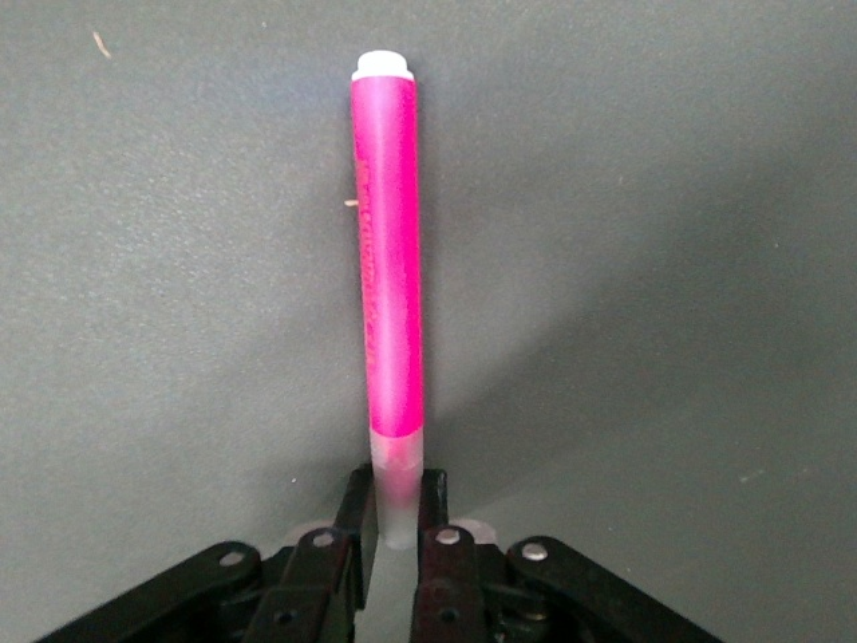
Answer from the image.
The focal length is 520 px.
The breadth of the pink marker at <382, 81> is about 0.6 inches.
